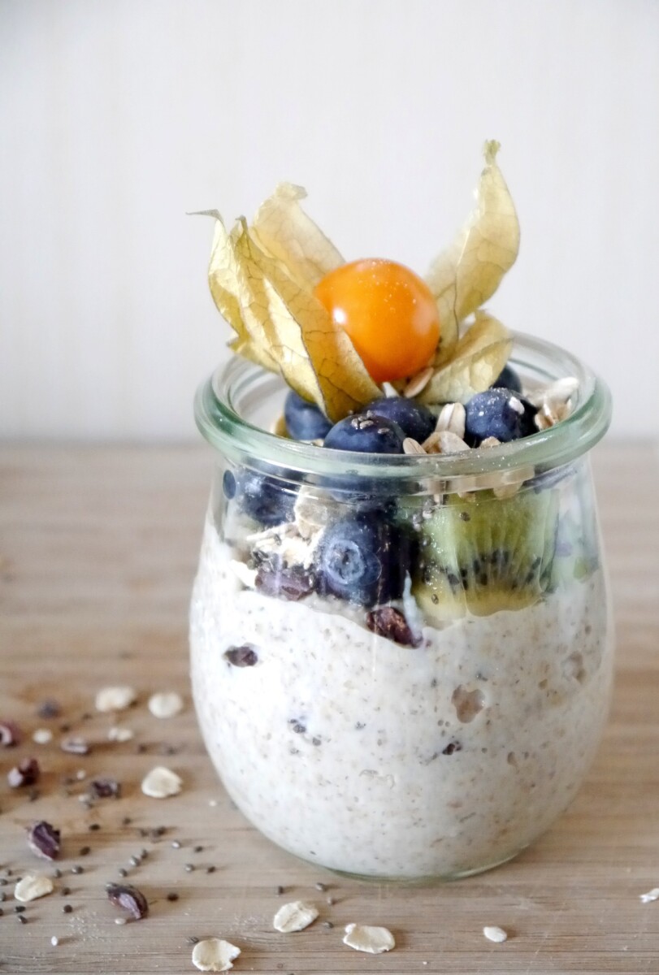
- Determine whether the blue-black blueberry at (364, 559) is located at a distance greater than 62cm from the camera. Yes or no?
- No.
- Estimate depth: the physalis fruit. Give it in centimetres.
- 27.8cm.
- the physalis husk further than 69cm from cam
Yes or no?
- No.
